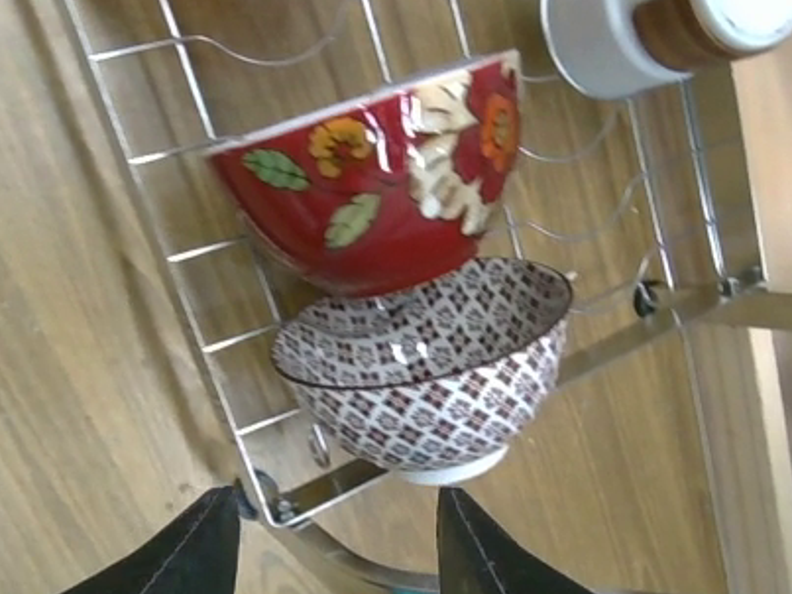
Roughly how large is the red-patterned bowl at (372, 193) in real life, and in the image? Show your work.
Actual size ≈ 9.1 cm
Edges: (259, 235), (517, 146)
Apparent size = sqrt((517 - 259)^2 + (235 - 146)^2) = 273 px
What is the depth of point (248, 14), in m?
0.34
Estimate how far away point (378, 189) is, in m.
0.23
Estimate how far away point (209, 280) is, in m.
0.35
